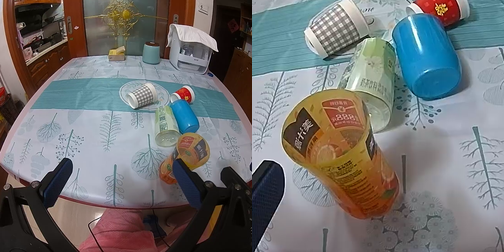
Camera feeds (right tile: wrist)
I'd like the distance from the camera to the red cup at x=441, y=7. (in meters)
roughly 0.426 meters
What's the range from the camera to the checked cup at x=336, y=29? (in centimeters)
roughly 43.3 centimeters
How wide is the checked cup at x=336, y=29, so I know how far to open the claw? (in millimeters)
roughly 102 millimeters
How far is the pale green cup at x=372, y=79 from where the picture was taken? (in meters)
roughly 0.322 meters
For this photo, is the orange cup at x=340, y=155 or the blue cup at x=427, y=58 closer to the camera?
the orange cup
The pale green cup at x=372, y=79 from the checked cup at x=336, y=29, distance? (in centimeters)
roughly 15.5 centimeters
